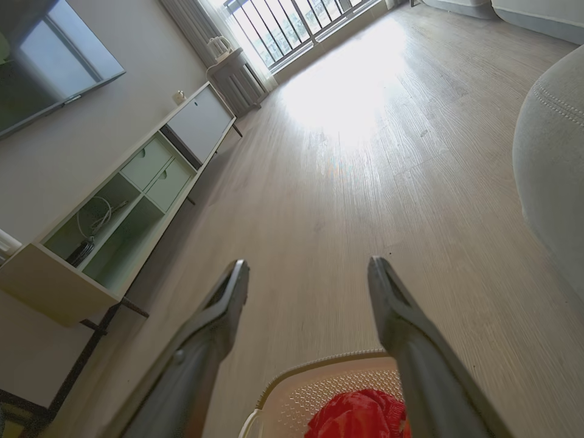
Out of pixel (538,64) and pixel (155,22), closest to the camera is pixel (538,64).
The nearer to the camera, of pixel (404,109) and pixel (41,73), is pixel (404,109).
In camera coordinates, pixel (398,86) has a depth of 1.5 meters.
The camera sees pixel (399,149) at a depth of 1.1 meters.
